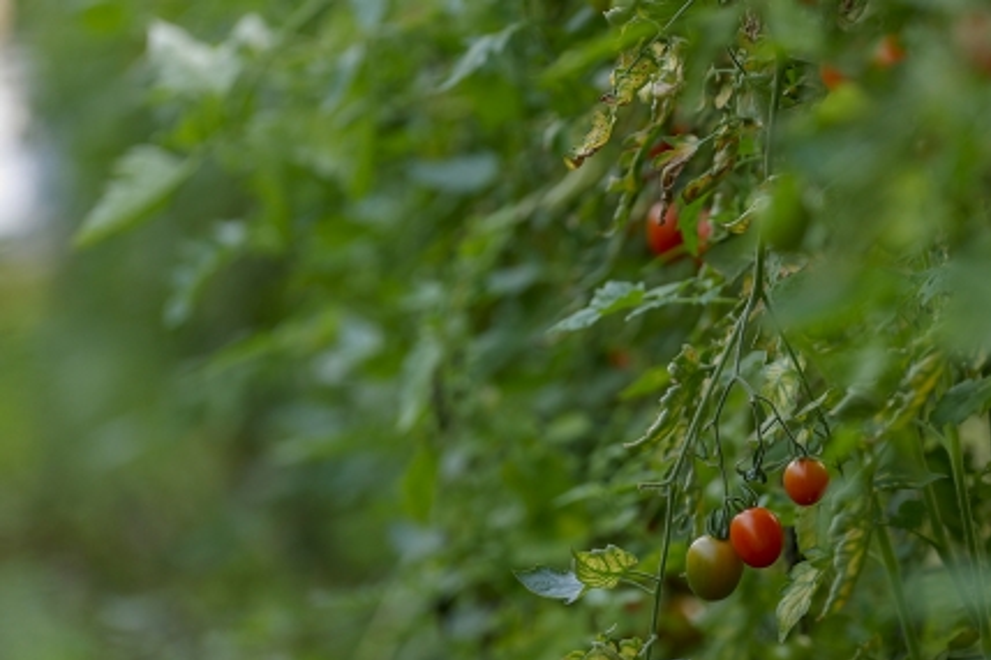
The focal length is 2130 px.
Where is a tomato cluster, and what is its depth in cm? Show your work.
Position in the image: (751, 536)
Endpoints: (694, 591), (823, 465)
Span in pixels = sqrt((823 - 694)^2 + (591 - 465)^2) = 180 px
True span ≈ 7.2 cm
Depth = focal length * true span / span in pixels = 2130 * 7.2 / 180 = 85.2 cm
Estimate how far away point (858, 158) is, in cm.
67.2
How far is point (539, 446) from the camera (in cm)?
125.0
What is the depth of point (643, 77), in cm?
84.0
